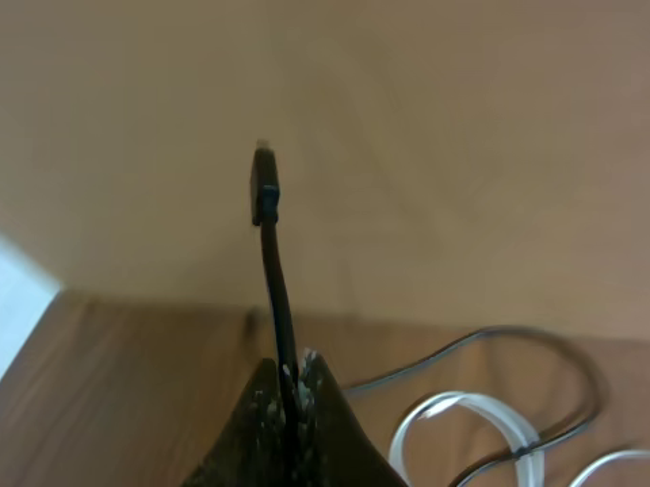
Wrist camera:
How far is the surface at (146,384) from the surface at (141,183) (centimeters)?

~23.1 centimeters

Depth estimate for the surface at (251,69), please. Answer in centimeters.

That's 24.6 centimeters.

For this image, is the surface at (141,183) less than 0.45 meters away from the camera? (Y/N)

Y

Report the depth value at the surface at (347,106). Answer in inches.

9.9 inches.

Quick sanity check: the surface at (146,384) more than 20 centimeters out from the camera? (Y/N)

Y

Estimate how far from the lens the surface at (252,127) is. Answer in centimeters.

The camera is 27.9 centimeters from the surface at (252,127).

